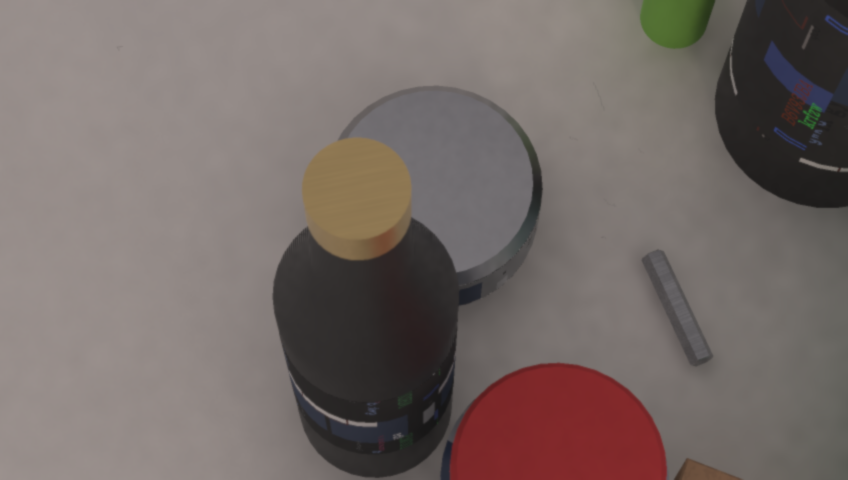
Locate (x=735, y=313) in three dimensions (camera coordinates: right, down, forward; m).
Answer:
(0.124, 0.029, 0.731)

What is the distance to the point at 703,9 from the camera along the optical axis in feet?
2.430

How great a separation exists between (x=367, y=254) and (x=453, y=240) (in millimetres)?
198

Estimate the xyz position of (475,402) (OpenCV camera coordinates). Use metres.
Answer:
(0.017, 0.053, 0.600)

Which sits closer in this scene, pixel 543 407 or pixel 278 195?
pixel 543 407

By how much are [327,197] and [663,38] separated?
0.301 metres

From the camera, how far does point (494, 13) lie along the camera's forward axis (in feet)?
2.546

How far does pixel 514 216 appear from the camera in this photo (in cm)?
70.8

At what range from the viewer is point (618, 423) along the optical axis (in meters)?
0.596

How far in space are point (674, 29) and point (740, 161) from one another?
0.061m

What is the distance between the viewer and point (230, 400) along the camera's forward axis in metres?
0.719

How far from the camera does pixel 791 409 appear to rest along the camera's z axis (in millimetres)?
718

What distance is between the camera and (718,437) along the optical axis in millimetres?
714

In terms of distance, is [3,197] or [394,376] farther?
[3,197]

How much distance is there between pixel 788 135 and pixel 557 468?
0.182 metres

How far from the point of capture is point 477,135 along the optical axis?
2.359ft

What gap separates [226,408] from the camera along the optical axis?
718mm

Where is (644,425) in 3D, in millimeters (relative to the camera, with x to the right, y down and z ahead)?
(72, 60, 596)

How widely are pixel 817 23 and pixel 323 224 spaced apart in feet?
0.697

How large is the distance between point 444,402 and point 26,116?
8.92 inches
